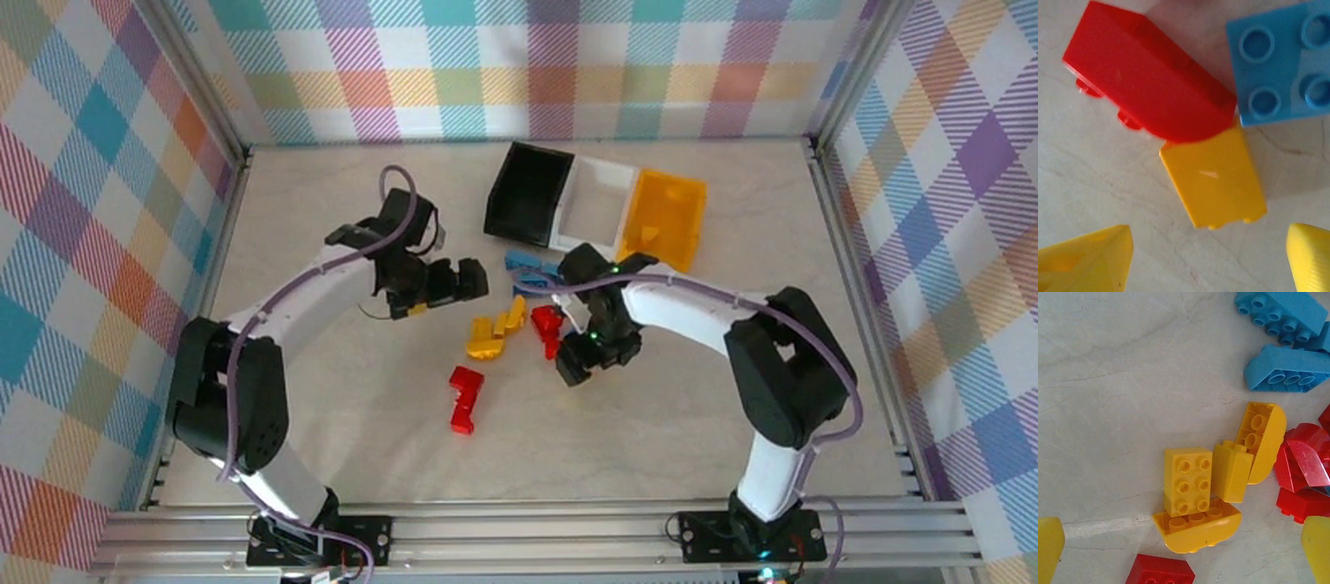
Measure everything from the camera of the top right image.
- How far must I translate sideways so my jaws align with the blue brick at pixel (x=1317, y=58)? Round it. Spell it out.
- Right by three centimetres.
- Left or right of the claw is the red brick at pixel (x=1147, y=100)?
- Left.
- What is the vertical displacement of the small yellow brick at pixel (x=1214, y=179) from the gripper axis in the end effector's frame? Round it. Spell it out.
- Up by two centimetres.
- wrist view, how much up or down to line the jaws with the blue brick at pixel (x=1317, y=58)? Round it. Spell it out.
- Up by seven centimetres.
